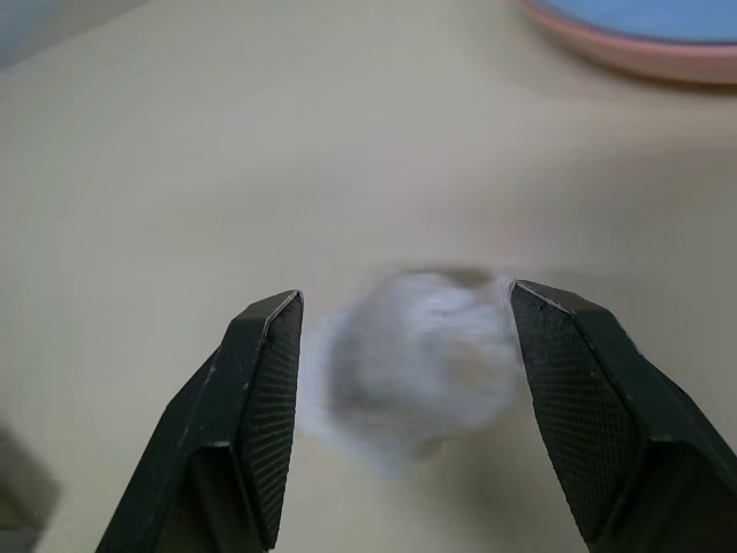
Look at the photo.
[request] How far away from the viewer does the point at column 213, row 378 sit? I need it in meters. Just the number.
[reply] 0.067
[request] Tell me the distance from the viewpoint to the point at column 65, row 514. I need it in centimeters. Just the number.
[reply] 16.9
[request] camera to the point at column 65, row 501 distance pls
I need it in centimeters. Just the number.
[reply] 17.2
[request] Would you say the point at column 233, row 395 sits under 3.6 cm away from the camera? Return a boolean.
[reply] False
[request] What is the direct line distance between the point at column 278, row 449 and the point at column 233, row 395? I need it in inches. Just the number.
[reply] 0.7
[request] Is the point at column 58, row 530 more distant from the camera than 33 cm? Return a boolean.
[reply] False
